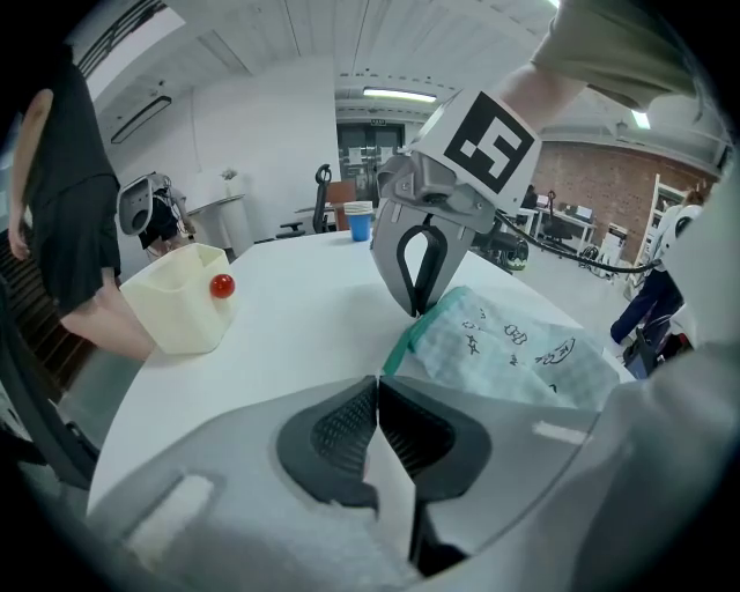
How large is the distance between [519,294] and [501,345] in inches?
5.59

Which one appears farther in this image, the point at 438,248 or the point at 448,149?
the point at 438,248

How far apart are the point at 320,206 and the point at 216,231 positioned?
71.14 inches

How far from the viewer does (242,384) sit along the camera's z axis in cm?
12.4

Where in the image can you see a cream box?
(186, 306)

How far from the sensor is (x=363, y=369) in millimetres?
141

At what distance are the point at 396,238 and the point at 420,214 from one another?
29mm

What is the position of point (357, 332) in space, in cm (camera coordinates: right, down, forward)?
(-1.4, 4.3, 17.9)

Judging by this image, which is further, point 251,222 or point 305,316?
point 251,222

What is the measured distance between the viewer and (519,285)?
24.0 cm

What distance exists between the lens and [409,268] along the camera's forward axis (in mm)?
303

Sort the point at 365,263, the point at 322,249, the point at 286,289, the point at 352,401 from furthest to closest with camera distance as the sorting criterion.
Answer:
1. the point at 322,249
2. the point at 365,263
3. the point at 286,289
4. the point at 352,401

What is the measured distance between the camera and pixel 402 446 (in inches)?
2.88

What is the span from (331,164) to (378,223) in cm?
242.5

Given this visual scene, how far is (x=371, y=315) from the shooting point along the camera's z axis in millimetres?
203

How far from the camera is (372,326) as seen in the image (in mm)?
185

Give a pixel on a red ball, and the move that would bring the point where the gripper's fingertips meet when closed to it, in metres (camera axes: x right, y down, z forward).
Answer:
[221, 286], offset (-0.182, -0.060, 0.055)

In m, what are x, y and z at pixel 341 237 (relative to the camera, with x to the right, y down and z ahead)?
(-0.092, -0.168, 0.518)

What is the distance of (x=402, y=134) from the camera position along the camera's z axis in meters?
3.52
